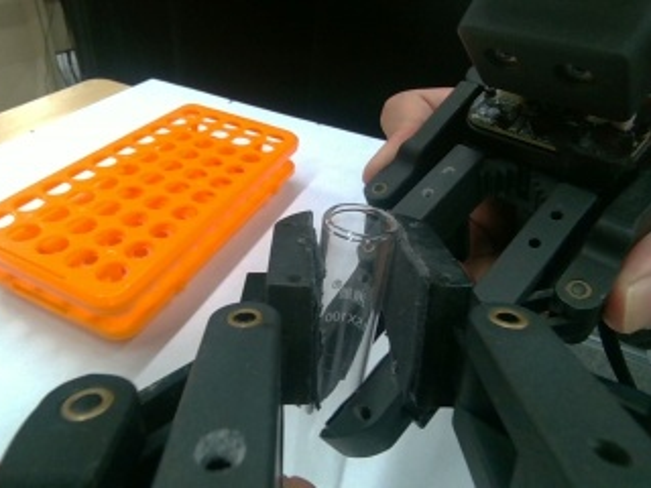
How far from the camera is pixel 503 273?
11.0 cm

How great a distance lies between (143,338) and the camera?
0.875 feet

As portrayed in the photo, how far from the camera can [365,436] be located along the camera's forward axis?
0.10 m

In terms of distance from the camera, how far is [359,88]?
1.10 m

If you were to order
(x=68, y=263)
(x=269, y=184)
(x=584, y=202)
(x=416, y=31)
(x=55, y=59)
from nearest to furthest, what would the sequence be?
(x=584, y=202) < (x=68, y=263) < (x=269, y=184) < (x=416, y=31) < (x=55, y=59)

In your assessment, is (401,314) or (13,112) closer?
(401,314)

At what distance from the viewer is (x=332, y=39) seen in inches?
41.87

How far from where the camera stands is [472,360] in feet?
0.23

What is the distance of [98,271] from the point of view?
240mm

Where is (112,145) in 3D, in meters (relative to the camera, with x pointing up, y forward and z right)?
(0.079, 0.344, -0.170)

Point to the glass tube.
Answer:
[352, 291]

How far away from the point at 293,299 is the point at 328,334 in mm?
15

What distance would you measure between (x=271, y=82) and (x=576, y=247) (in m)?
1.19

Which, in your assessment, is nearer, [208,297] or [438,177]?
[438,177]

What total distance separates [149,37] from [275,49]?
0.44 m

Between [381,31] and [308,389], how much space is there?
1060mm

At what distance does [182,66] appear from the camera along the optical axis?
1.31m

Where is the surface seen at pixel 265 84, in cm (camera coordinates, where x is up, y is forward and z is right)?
(44.0, 121.0, -16.7)
